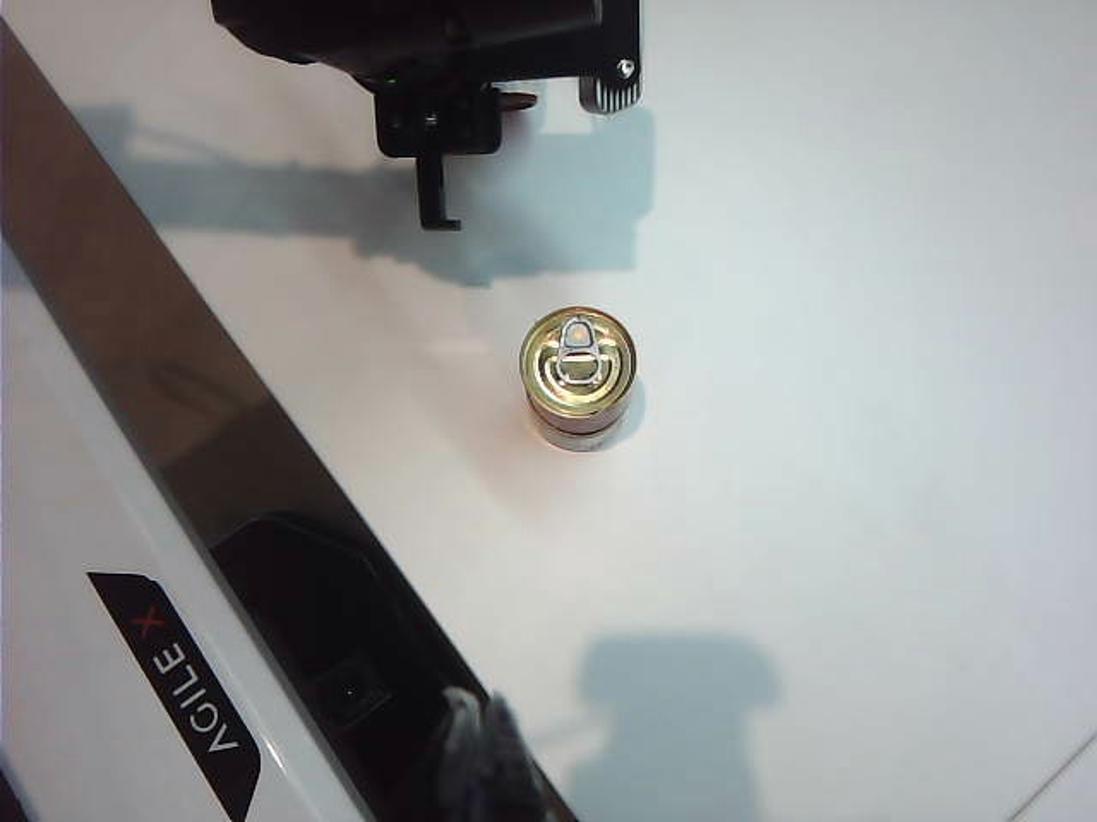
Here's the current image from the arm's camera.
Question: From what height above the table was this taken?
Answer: roughly 0.411 m

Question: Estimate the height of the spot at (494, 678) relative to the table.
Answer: roughly 0.000 m

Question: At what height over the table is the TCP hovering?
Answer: roughly 0.309 m

